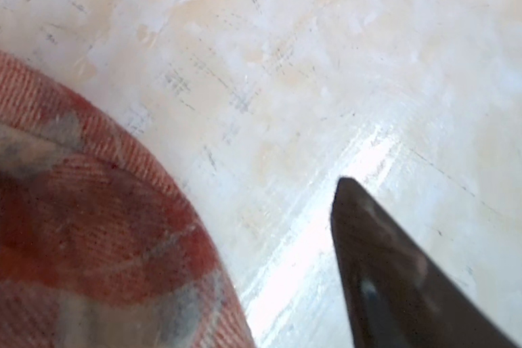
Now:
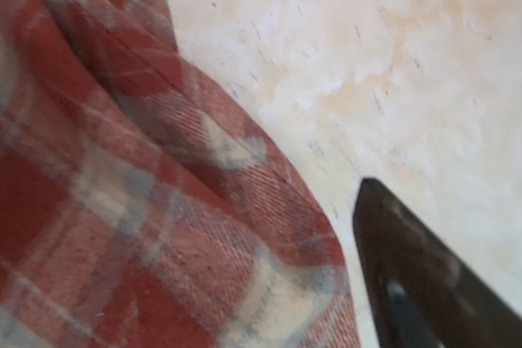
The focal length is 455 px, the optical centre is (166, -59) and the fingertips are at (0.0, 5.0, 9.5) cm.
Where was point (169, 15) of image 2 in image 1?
out of view
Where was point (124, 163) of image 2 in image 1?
out of view
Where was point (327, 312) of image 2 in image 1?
[196, 346]
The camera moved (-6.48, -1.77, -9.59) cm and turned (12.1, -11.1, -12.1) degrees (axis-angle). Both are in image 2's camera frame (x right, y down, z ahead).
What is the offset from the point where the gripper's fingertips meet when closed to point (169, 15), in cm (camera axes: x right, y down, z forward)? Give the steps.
In image 1: out of view, so can't triangulate
Depth ≈ 29.2 cm
Right of the camera ≈ 0.2 cm
Down from the camera ≈ 4.5 cm
Offset = (right, down, depth) − fingertips = (0.2, 4.5, 29.2) − (0.0, 5.0, 9.5) = (0.2, -0.5, 19.7) cm
Between the fingers? no
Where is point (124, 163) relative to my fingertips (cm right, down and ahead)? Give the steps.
In image 1: out of view, so can't triangulate
Depth ≈ 20.5 cm
Right of the camera ≈ -1.9 cm
Down from the camera ≈ 9.4 cm
Offset = (right, down, depth) − fingertips = (-1.9, 9.4, 20.5) − (0.0, 5.0, 9.5) = (-1.9, 4.4, 11.0) cm
Between the fingers? no
